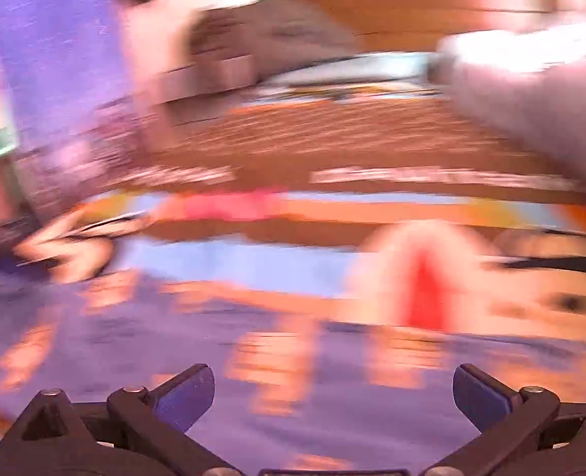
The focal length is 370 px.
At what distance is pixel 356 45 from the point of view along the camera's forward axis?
5.319 ft

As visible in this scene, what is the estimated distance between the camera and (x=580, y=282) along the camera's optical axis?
0.927 ft

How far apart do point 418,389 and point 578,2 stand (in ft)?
7.073

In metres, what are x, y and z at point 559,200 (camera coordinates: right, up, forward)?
(0.364, 0.062, 0.430)

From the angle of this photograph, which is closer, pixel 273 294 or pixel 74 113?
pixel 273 294

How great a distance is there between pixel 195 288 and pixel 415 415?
0.226m

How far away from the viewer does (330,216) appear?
465mm

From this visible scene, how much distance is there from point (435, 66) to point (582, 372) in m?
1.661

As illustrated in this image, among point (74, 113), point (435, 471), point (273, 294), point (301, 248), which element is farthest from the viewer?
point (74, 113)

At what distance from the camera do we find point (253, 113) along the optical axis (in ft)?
4.066

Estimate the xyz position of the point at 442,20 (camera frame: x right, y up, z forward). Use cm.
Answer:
(68.3, 107.8, 151.8)

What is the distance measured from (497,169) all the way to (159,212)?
1.766ft

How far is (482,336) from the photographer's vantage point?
9.76 inches

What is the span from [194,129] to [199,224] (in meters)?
1.305

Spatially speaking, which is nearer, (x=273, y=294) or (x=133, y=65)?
(x=273, y=294)

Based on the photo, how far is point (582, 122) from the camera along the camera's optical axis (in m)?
0.427

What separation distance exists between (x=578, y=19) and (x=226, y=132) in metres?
1.504

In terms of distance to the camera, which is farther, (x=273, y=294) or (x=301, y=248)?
(x=301, y=248)

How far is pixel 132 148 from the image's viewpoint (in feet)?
4.131

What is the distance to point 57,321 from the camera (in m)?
0.311

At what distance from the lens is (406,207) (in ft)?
1.525

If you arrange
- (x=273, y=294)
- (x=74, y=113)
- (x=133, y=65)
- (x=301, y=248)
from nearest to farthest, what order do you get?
(x=273, y=294), (x=301, y=248), (x=74, y=113), (x=133, y=65)

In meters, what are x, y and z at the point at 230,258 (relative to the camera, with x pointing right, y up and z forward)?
(-0.067, -0.021, 0.402)
